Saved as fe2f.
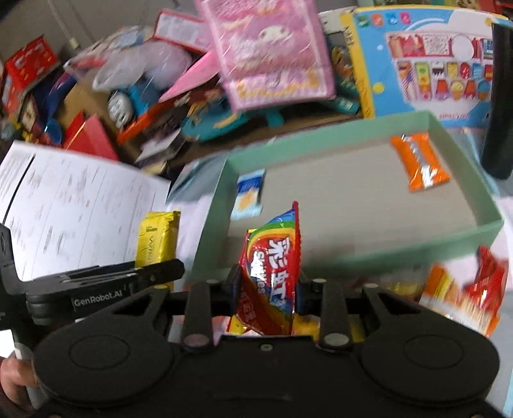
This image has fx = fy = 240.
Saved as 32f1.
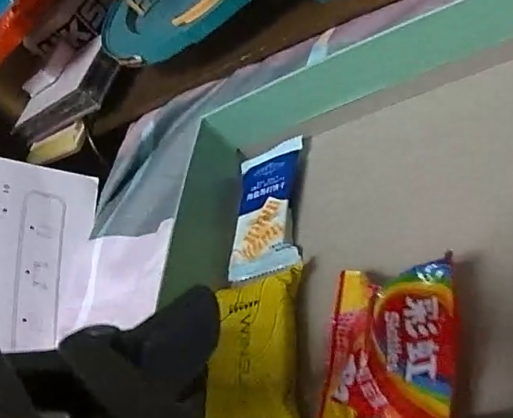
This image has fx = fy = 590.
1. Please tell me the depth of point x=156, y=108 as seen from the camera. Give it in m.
0.61 m
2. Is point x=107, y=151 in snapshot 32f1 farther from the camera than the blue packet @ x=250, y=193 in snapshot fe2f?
Yes
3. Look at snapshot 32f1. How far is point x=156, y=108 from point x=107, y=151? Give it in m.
0.10 m
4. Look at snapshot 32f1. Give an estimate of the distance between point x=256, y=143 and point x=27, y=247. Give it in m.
0.29 m
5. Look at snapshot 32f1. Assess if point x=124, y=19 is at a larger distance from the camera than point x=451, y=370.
Yes
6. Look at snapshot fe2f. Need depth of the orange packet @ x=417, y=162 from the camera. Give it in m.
0.29 m
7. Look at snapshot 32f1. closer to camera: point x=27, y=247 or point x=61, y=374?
Point x=61, y=374
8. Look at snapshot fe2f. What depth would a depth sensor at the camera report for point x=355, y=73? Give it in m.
0.34 m
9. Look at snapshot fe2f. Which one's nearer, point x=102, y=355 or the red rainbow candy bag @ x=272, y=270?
Point x=102, y=355
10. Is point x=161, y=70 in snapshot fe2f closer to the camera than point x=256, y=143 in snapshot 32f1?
No
